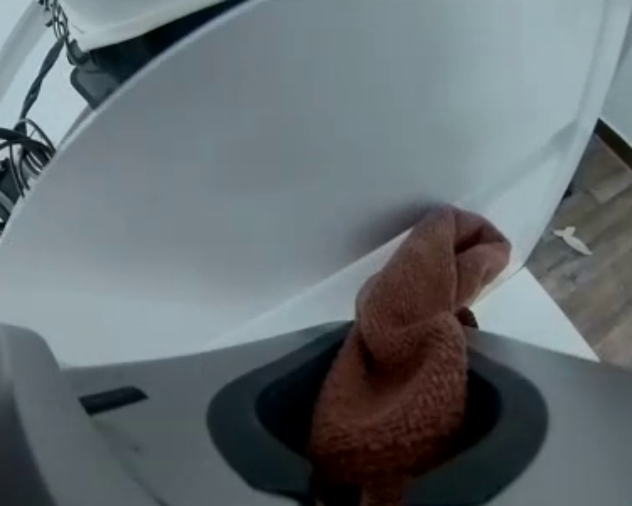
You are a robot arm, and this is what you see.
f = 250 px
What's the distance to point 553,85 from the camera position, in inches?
Around 2.3 in.
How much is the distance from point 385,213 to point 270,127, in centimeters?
Approximately 5.9 cm.
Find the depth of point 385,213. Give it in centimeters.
Looks like 10.0 cm.
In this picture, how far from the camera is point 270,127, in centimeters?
Point 270,127 sits about 5.9 cm away.
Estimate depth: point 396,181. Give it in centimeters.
It's about 8.6 cm away.
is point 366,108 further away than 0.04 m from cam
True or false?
True
